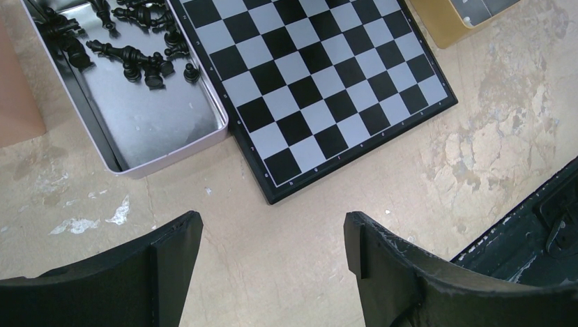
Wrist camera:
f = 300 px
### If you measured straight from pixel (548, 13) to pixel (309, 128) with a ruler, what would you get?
45.8 cm.

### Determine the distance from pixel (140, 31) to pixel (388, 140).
30.6 cm.

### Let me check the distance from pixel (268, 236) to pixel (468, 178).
27.6 cm.

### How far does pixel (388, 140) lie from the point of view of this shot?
36.0 cm.

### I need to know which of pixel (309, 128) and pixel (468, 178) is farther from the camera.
Pixel (468, 178).

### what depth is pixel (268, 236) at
32.6 cm.

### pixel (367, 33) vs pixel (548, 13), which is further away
Pixel (548, 13).

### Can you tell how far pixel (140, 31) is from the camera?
32.5 cm.

